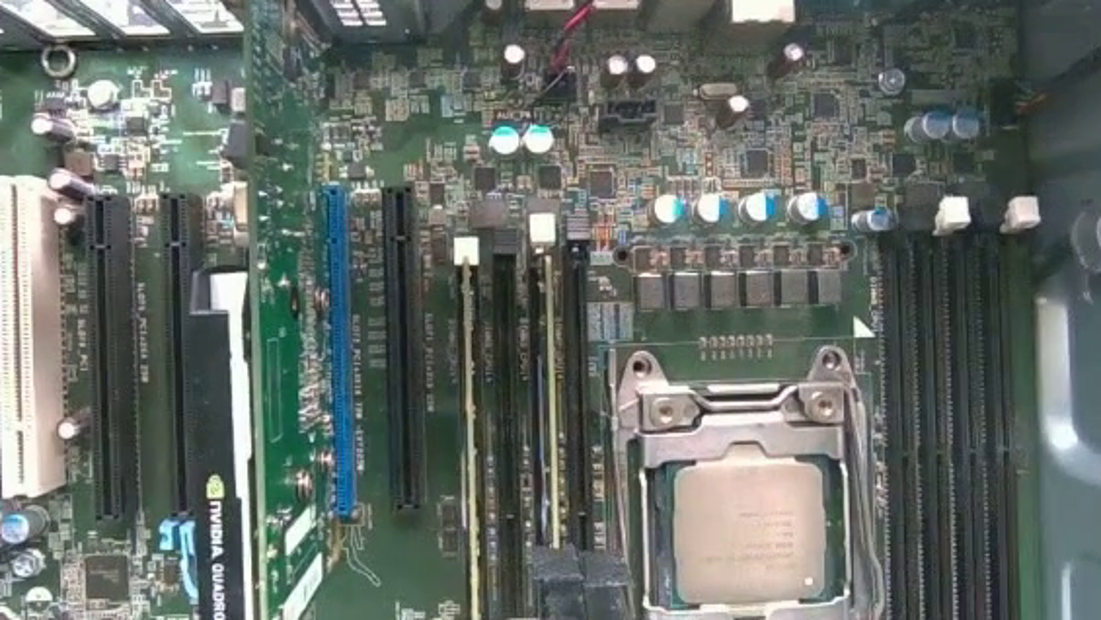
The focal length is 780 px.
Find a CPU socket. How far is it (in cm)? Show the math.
Pixel: (745, 492)
Endpoints: (620, 508), (871, 501)
Span in pixels = sqrt((871 - 620)^2 + (508 - 501)^2) = 251 px
Physical span: about 7.3 cm
Distance = focal length * physical span / span in pixels = 780 * 7.3 / 251 = 22.7 cm
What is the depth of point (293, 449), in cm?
16.9
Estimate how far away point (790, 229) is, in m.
0.226
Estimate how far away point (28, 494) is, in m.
0.202
